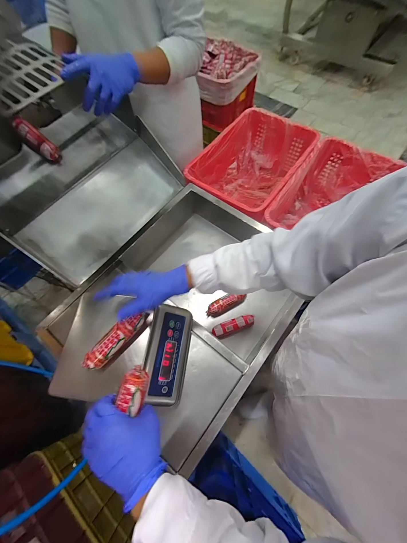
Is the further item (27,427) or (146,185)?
(27,427)

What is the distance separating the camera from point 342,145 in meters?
0.818

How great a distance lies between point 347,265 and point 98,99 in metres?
0.614

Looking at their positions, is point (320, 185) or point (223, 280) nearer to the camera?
point (223, 280)

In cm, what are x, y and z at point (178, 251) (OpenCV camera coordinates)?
(-9.5, -7.7, 79.0)

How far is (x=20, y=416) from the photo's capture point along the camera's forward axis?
2.436 ft

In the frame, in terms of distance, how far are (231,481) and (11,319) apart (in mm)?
1422

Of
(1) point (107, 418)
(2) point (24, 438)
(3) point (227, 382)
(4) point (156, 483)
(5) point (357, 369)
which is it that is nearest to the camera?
(5) point (357, 369)

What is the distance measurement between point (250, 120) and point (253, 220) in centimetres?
55.1

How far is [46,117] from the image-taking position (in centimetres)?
60.0

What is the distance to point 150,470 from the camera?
26.8cm

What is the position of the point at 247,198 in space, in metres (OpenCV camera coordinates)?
(0.212, -0.350, 1.018)

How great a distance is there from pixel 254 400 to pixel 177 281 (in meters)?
0.981

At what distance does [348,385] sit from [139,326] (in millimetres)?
362

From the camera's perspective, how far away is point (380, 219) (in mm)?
205

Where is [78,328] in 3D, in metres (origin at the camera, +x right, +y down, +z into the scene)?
(-0.287, 0.131, 0.486)

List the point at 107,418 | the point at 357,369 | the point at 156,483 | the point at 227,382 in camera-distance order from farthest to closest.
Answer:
1. the point at 227,382
2. the point at 107,418
3. the point at 156,483
4. the point at 357,369

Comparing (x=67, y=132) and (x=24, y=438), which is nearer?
(x=67, y=132)

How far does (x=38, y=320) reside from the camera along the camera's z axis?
1.293m

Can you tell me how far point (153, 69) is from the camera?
1.797ft

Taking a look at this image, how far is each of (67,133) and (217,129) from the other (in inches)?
36.44

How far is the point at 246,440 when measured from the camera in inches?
40.84

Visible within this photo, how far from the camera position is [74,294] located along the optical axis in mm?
639
